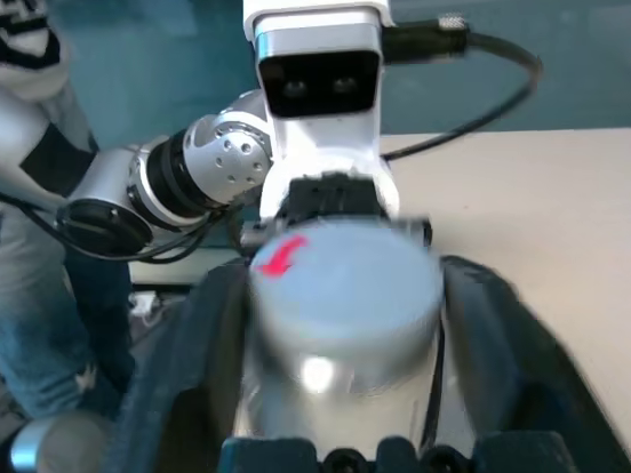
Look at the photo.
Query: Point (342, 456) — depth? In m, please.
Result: 0.063m.
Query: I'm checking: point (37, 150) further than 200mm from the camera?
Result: Yep.
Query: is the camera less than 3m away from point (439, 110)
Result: Yep.
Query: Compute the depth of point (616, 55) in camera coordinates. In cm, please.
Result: 111.7cm.
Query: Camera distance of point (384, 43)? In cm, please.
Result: 18.5cm.
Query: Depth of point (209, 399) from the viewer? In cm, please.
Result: 7.9cm.
